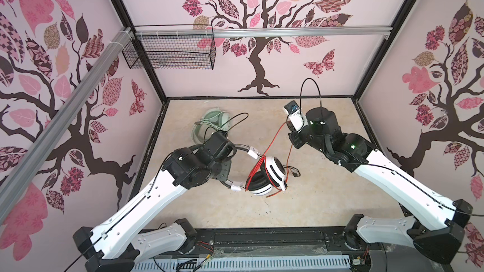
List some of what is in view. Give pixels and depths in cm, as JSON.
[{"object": "black base mounting rail", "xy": [232, 242], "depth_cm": 76.9}]
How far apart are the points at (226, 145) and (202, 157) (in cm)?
6.6
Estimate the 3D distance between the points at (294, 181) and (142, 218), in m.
0.66
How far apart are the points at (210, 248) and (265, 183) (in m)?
0.34
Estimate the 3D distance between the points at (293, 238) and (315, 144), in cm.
45.1
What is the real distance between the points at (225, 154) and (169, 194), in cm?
15.5
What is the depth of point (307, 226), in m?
0.80
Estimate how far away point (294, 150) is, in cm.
100.7
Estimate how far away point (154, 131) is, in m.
1.14
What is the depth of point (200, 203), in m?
0.85
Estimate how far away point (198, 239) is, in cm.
75.6
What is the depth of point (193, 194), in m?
0.89
